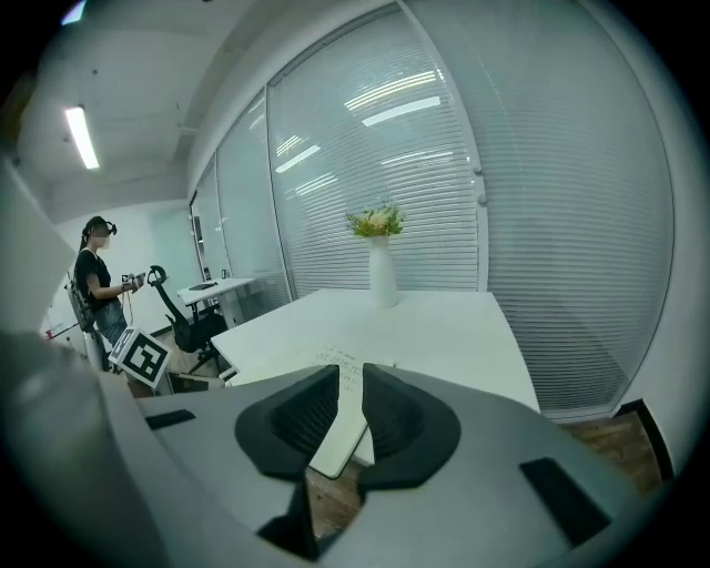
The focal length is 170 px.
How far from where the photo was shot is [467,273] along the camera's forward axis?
0.535 metres

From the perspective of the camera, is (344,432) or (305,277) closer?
(344,432)

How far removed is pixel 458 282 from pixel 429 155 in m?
0.472

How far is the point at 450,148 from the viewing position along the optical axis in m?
0.443

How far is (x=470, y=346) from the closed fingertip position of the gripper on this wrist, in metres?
0.300

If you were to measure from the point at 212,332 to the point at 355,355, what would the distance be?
1.674 m

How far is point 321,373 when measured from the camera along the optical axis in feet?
0.310

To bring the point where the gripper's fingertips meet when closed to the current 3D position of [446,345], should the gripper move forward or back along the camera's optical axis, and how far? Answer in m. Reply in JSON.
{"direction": "forward", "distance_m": 0.192}

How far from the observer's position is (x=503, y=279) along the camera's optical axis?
1.560ft

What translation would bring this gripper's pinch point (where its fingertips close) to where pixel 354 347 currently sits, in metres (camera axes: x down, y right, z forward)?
(0.092, 0.006, 0.240)

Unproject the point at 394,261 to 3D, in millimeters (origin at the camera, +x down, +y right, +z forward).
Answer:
(-79, 161, 668)

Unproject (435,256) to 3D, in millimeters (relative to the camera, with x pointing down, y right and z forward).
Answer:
(-88, 298, 581)

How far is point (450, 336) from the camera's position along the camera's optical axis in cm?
32.3

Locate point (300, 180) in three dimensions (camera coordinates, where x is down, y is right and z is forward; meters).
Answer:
(-0.545, -0.297, 0.806)

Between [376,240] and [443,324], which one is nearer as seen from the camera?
[443,324]

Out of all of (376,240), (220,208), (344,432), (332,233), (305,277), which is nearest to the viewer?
(344,432)

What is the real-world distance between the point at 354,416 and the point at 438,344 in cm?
21.7

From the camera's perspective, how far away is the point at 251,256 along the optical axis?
1269mm

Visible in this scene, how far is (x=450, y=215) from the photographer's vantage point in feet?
1.690

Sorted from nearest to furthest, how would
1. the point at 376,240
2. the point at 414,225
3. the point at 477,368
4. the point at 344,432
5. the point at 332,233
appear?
the point at 344,432 → the point at 477,368 → the point at 376,240 → the point at 414,225 → the point at 332,233

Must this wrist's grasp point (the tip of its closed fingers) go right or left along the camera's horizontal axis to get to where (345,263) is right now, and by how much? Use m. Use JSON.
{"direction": "left", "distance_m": 0.038}

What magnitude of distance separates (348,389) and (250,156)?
1567mm

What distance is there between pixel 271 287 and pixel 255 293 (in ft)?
1.058

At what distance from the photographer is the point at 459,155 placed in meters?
0.438

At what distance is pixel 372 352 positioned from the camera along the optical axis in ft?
1.062

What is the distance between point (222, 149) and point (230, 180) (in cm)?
52.2

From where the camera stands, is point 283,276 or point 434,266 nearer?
point 434,266
